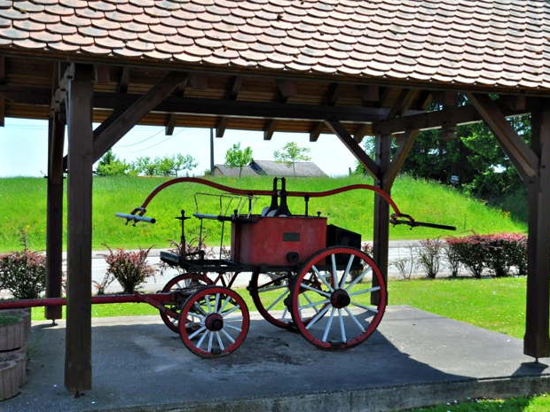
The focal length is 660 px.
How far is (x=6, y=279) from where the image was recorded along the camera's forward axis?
35.0ft

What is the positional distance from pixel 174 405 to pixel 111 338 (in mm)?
2543

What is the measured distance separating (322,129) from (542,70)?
11.7 feet

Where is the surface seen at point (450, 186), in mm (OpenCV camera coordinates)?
(9652, -1075, 36107)

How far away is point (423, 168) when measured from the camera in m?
40.8

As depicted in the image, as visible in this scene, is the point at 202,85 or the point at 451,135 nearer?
the point at 202,85

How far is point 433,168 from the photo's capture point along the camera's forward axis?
40888 millimetres

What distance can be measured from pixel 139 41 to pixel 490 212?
96.3ft

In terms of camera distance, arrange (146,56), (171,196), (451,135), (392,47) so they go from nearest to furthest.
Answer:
(146,56) → (392,47) → (451,135) → (171,196)

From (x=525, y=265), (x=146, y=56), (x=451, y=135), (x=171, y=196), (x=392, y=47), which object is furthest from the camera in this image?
(x=171, y=196)

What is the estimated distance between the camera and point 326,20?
629cm

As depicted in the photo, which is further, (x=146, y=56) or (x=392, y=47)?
(x=392, y=47)

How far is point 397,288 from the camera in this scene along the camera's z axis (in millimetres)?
13582

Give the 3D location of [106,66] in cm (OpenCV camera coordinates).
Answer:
(-130, -107, 505)

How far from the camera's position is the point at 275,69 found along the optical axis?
17.4ft

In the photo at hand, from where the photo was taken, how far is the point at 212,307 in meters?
8.82

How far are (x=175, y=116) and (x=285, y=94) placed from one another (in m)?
3.22

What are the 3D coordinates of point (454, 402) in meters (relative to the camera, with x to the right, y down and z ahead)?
(1.55, 1.70, 5.66)

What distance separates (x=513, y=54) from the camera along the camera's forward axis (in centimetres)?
650

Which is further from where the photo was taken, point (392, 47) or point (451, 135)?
point (451, 135)

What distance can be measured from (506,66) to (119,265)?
7.97 meters

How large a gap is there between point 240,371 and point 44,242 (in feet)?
59.7

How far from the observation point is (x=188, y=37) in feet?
17.6
